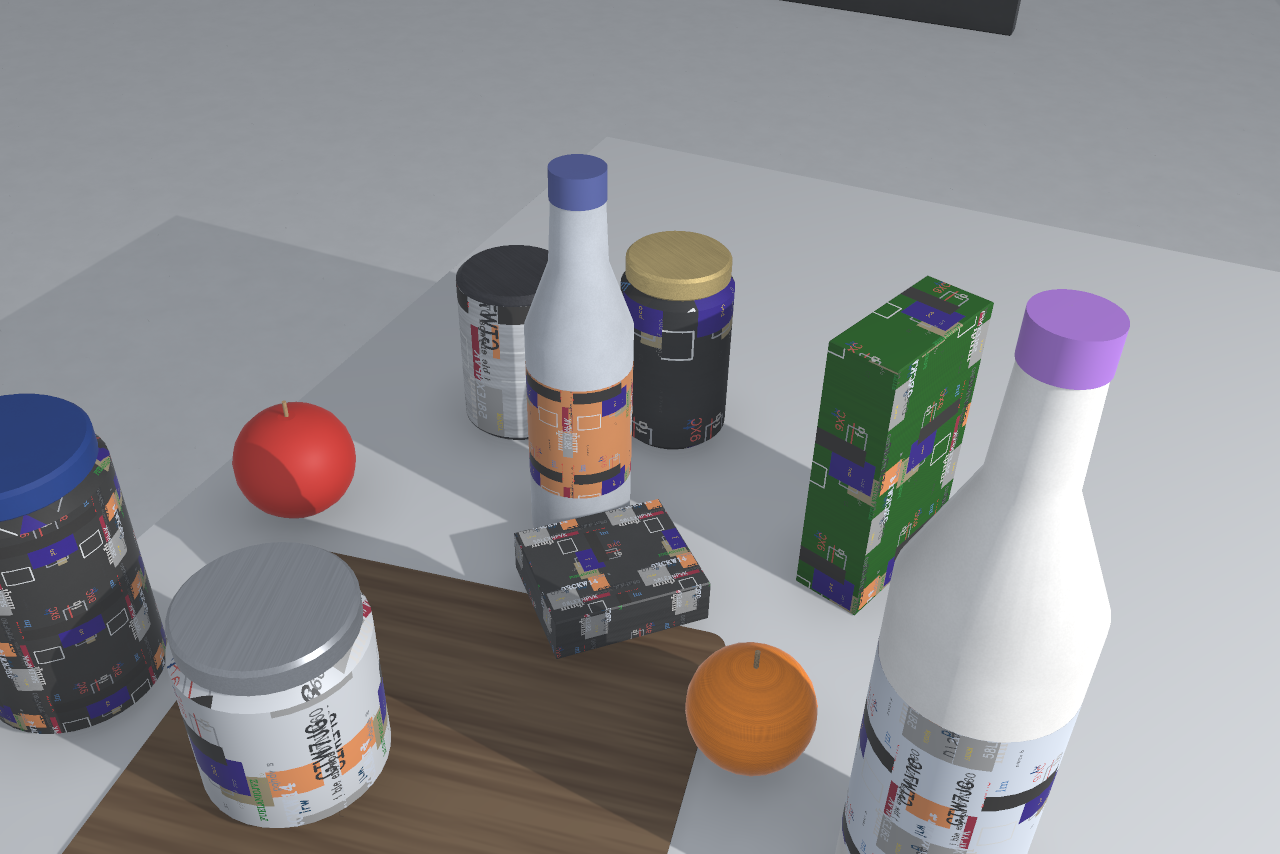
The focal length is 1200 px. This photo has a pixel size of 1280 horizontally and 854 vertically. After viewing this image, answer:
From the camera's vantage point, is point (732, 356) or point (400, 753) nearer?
point (400, 753)

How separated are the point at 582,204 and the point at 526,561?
20.0cm

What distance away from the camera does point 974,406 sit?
0.839 metres

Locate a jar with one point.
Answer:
(279, 683)

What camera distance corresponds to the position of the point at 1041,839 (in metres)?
0.560

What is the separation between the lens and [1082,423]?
14.38 inches

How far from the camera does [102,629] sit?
570 mm

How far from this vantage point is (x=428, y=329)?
90.3 cm

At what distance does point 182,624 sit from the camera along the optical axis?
0.512 meters

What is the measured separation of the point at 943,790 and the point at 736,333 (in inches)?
20.18

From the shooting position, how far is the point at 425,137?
2.777 metres

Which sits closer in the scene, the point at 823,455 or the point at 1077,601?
the point at 1077,601

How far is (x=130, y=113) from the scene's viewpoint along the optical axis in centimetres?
285.0

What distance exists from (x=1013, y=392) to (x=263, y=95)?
9.524 ft

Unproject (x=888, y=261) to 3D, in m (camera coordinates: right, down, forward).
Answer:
(0.208, -0.139, 1.004)

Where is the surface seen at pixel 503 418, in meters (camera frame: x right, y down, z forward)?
(-0.089, -0.006, 0.782)

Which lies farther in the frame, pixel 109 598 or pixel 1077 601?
pixel 109 598

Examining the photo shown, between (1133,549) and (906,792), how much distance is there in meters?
0.342
